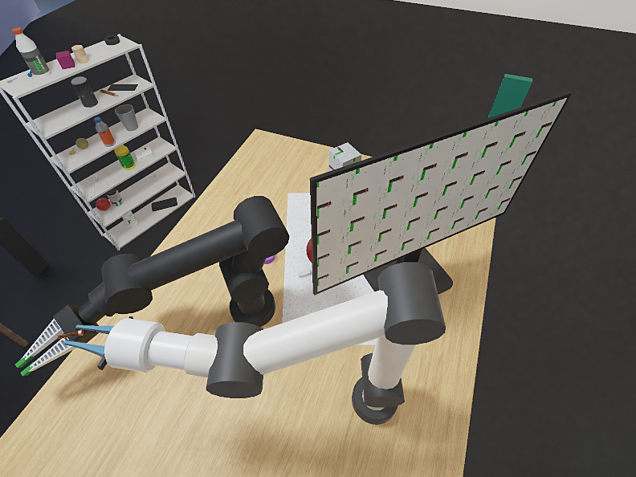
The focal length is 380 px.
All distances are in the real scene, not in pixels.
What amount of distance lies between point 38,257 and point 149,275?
1.762 m

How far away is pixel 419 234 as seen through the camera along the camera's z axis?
92.9 centimetres

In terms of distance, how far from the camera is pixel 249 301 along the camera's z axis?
0.909 meters

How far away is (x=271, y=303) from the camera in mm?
1012

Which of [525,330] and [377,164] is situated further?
[525,330]

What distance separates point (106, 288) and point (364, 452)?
65.7cm

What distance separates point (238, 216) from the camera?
79.5 centimetres

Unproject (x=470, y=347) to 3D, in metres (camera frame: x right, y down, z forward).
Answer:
(0.392, 0.279, 0.971)

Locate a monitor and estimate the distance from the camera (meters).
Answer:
(421, 195), 0.808 meters

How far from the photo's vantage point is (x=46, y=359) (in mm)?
804

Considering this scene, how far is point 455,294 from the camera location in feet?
3.508

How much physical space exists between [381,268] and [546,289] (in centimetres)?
143.8

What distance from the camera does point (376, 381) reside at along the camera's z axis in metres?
0.716

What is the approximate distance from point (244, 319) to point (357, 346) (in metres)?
0.302

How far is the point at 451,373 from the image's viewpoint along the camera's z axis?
929 millimetres

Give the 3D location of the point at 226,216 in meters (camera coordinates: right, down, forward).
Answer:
(-0.304, -0.074, 1.258)

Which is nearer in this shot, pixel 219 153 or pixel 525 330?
pixel 525 330

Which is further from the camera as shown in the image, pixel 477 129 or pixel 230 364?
pixel 477 129
